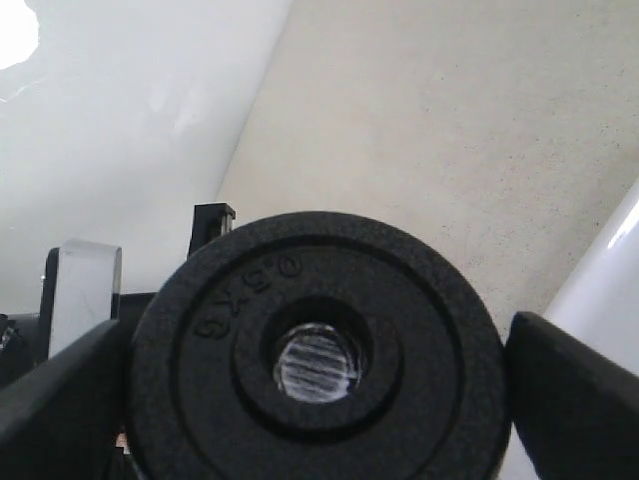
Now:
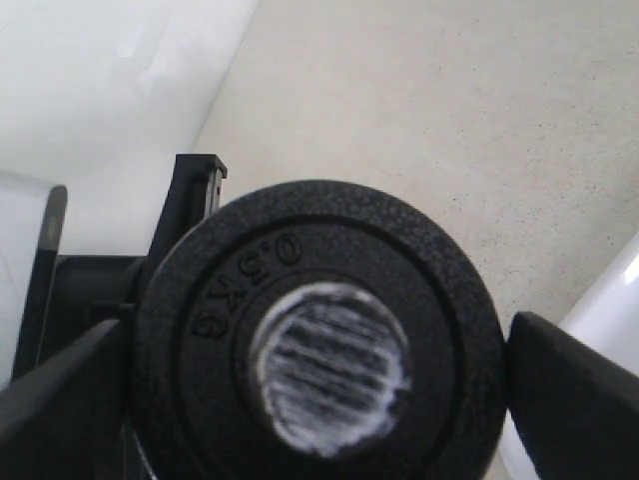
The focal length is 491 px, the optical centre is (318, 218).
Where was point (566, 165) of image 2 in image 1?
[533, 191]
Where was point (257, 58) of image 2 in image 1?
[272, 106]
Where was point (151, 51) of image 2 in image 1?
[176, 108]
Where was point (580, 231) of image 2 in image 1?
[546, 249]
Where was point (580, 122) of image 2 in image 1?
[543, 153]
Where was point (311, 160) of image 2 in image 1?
[321, 197]
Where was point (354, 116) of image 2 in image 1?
[357, 155]
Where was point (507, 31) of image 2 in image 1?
[482, 74]
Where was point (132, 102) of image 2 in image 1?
[161, 155]
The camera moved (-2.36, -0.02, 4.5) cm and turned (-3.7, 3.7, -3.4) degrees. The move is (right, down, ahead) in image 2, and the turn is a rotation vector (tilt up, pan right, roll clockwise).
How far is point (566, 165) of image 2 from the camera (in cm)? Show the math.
In image 1: (533, 191)
Lens distortion: small
Corrected for the turn = (533, 191) rotated by (3.7, -3.7, 3.4) degrees = (499, 172)
Disparity in x = 499 - 566 = -67 px
Pixels from centre = 499 - 318 = 181 px
Depth = (focal length × move right - pixels from centre × move ahead) / disparity = (491 × (-2.36) - 181 × 4.5) / (-67) = (-1158.76 - 814.5) / (-67) = -1973.26 / (-67) = 29.5 cm
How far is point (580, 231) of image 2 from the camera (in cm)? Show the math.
In image 1: (546, 249)
Lens distortion: small
Corrected for the turn = (546, 249) rotated by (3.7, -3.7, 3.4) degrees = (507, 229)
Disparity in x = 507 - 580 = -73 px
Pixels from centre = 507 - 318 = 189 px
Depth = (focal length × move right - pixels from centre × move ahead) / disparity = (491 × (-2.36) - 189 × 4.5) / (-73) = (-1158.76 - 850.5) / (-73) = -2009.26 / (-73) = 27.5 cm
